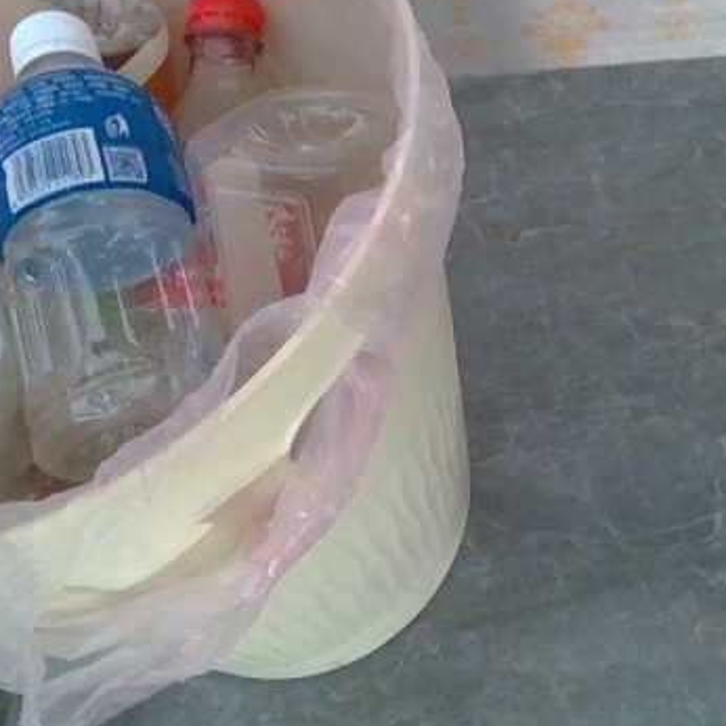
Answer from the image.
<question>How should I move, left or right, to get my gripper in line with the cream bin @ 361,544?</question>
<answer>right</answer>
<question>How far ahead of the fingertips, in the direction they point, is the cream bin @ 361,544, in inches?</question>
<answer>6.8</answer>
